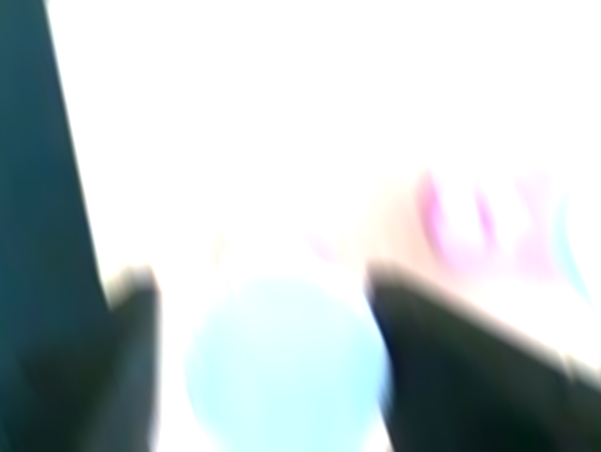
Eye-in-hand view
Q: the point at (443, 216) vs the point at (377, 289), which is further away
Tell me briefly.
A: The point at (443, 216) is farther.
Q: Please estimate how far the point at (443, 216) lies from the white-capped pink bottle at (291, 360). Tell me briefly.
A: It's about 8.3 cm.
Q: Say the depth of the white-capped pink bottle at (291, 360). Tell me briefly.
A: Maybe 8.9 cm.
